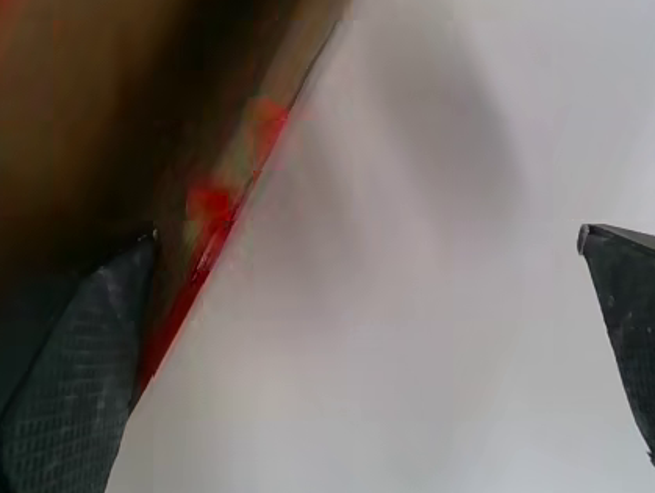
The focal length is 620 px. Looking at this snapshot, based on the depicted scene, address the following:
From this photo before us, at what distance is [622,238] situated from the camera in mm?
91

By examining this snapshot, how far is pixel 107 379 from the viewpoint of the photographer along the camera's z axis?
0.080 meters

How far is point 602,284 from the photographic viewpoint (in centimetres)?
9.8

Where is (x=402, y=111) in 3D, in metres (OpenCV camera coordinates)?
(0.017, -0.032, 0.142)

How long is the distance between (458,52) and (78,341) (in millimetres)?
106

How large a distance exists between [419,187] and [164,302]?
71mm

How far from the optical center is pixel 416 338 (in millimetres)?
140

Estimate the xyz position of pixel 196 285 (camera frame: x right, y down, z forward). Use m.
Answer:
(-0.019, 0.005, 0.089)

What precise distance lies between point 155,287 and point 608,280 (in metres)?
0.070

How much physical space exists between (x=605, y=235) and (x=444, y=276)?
4.8 centimetres

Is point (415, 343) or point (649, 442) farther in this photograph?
point (415, 343)

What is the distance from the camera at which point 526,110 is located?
0.453 feet

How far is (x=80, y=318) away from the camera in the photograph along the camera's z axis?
7.2 cm

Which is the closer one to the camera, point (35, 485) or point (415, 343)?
point (35, 485)

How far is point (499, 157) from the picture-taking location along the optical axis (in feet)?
0.456

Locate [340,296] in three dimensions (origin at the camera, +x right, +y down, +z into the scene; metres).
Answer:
(0.003, 0.011, 0.143)

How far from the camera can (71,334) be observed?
70 millimetres

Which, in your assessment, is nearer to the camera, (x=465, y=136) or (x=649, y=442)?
(x=649, y=442)

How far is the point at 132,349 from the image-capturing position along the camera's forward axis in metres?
0.088

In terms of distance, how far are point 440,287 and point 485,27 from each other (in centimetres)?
6.1
